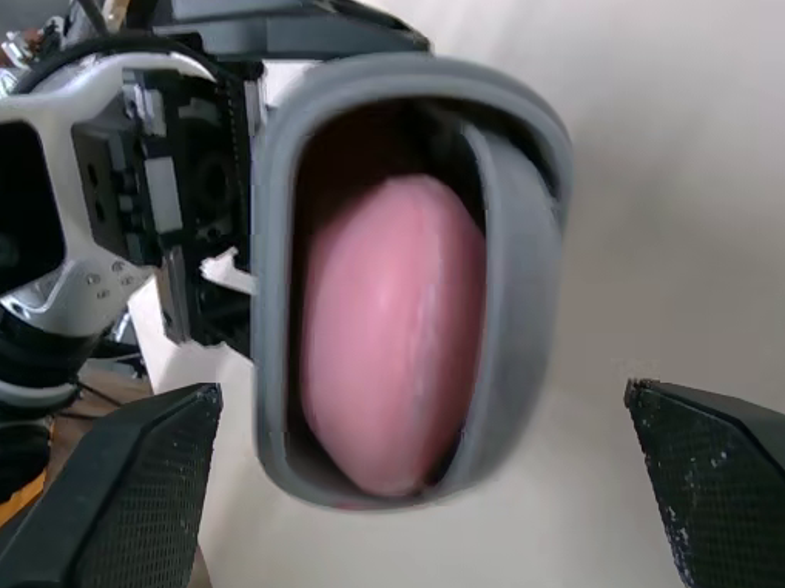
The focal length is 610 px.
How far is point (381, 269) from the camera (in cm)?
7.5
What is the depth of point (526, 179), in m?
0.080
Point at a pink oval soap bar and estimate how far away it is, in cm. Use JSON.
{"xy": [392, 310], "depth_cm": 7.3}
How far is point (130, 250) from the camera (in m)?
0.162
